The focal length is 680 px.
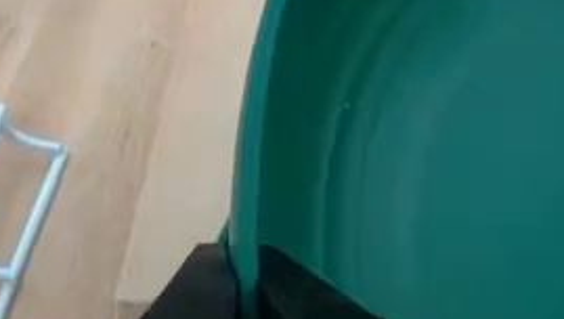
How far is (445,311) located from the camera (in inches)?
6.64

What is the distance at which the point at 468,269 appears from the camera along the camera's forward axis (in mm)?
175

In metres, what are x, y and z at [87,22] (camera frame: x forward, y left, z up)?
(0.384, 0.114, 0.080)

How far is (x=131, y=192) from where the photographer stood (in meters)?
0.301

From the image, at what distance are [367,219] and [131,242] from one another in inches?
5.65

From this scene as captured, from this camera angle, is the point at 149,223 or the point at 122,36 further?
the point at 122,36

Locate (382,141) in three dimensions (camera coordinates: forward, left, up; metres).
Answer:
(0.177, -0.024, 0.005)

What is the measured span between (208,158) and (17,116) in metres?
0.111

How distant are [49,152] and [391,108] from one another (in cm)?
20.0

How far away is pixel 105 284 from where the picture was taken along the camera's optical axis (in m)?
0.272

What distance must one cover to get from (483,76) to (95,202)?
0.591 ft

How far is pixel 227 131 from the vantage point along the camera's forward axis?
320 millimetres

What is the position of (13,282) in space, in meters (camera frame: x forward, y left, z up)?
(0.273, 0.113, -0.052)

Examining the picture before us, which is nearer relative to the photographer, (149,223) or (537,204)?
(537,204)

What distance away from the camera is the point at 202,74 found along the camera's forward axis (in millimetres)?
346

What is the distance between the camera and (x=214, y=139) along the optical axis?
31.7cm

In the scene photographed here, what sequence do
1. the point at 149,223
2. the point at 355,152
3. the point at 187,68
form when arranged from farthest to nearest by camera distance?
1. the point at 187,68
2. the point at 149,223
3. the point at 355,152

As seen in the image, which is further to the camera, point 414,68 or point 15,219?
point 15,219

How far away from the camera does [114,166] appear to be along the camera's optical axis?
0.312m

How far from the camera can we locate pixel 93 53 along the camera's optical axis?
1.200ft

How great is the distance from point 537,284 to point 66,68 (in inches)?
10.57

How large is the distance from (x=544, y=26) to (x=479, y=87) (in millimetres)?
28

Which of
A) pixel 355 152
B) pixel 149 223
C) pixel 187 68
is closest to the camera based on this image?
pixel 355 152
